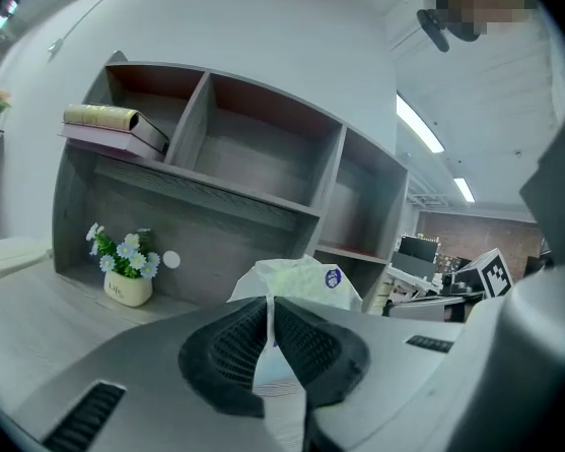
Question: Range to the pack seen at [302, 280]? (in cm)
Answer: 14 cm

Question: Range to point [218, 142]? (in cm)
Answer: 35 cm

Question: Range to point [139, 262]? (in cm)
Answer: 24 cm

Question: Range to point [295, 308]? (in cm)
Answer: 10 cm

Question: Range to point [259, 87]? (in cm)
Answer: 24 cm

Question: Range to point [175, 272]? (in cm)
Answer: 36 cm

Question: How far away does point [390, 259] sit from the point where this was shot? (in cm)
Answer: 39 cm

